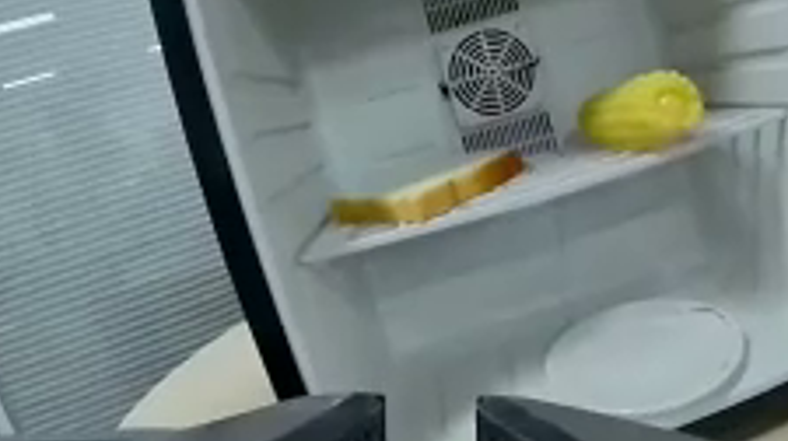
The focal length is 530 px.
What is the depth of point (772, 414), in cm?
33.6
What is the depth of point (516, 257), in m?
0.514
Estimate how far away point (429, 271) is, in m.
0.511
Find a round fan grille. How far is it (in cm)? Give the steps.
Pixel: (488, 75)
Endpoints: (461, 42), (523, 104)
Span in pixels = √((523 − 461)² + (104 − 42)²) = 88 px
Real span ≈ 8.2 cm
Distance from the camera = focal length × real span ÷ span in pixels = 530 × 8.2 ÷ 88 = 49.4 cm
